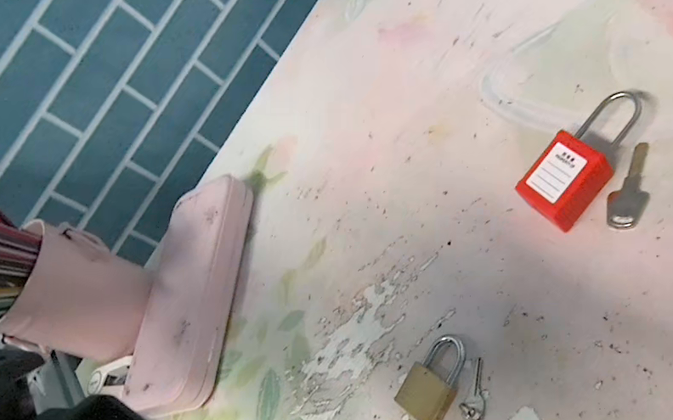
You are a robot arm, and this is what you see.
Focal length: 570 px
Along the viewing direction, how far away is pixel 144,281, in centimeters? Looks like 59.3 cm.
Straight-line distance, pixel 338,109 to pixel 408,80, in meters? Looks like 0.081 m.
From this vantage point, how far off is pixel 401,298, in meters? Roughly 0.397 m from the viewpoint.
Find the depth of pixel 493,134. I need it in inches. 16.0 in from the camera.
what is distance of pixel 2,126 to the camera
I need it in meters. Roughly 0.661 m.
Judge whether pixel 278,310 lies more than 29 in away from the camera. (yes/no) No.
